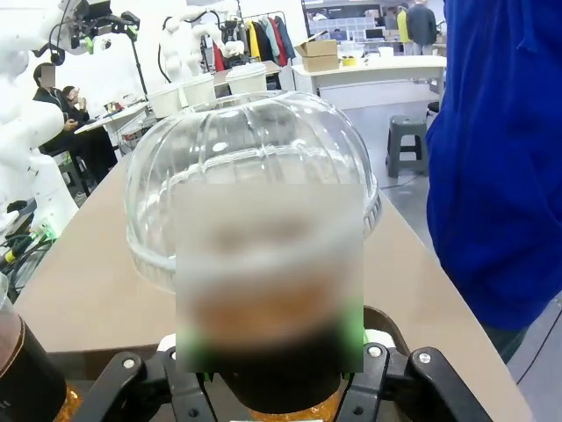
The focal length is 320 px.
I need to know which is nearer the camera, point (401, 16) or point (218, 299).
point (218, 299)
What's the distance to point (388, 90) from the camera position?
436 centimeters
Of point (384, 165) and point (402, 21), which sits deeper in the scene?
point (402, 21)
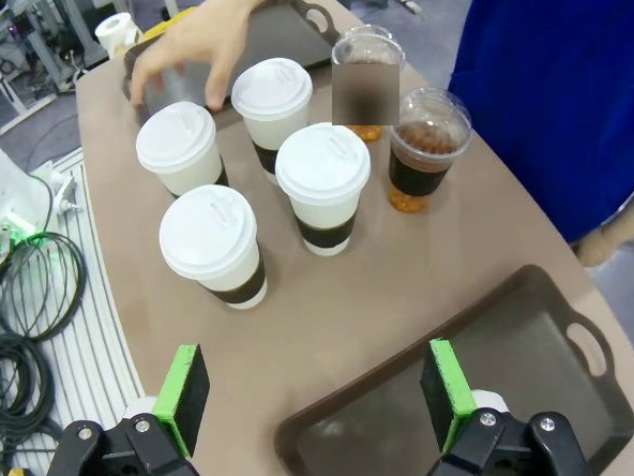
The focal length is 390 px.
I need to know which is nearer the camera, point (343, 441) or point (18, 450).
point (343, 441)
What's the distance to point (217, 346) from the camera position?
44 centimeters
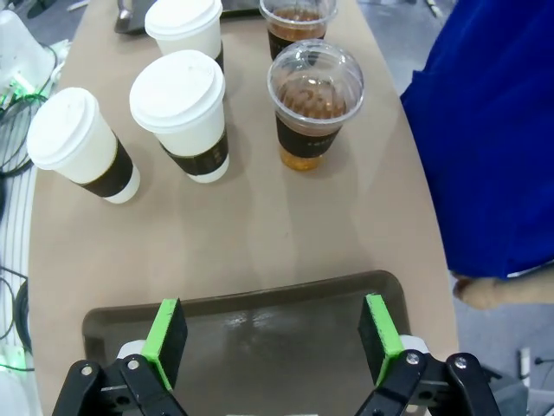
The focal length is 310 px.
I need to know which is nearer the camera, point (176, 336) or point (72, 355).
point (176, 336)
What's the distance to point (388, 150) from the camera position?
42 centimeters
